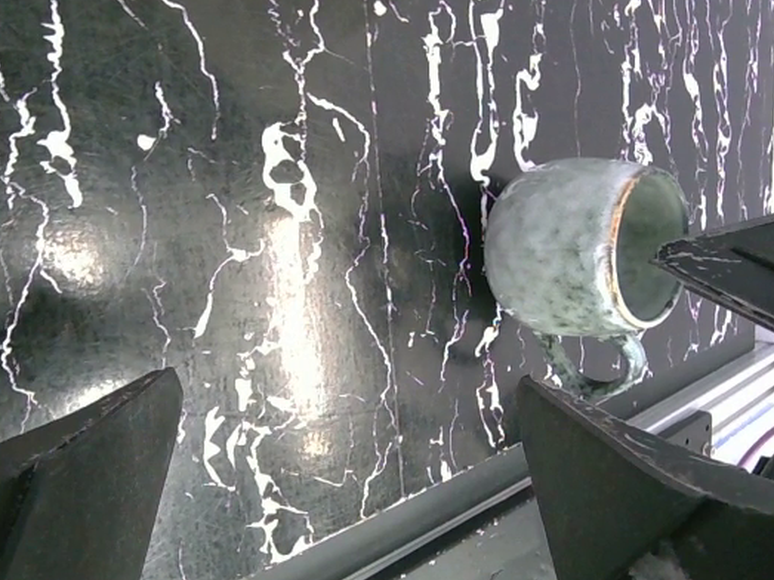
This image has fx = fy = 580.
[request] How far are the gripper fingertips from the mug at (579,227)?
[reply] About 0.171 m from the mug at (579,227).
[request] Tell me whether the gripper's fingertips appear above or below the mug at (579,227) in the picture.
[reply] In the picture, the gripper's fingertips are below the mug at (579,227).
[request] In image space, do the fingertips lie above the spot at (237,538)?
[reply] Yes.
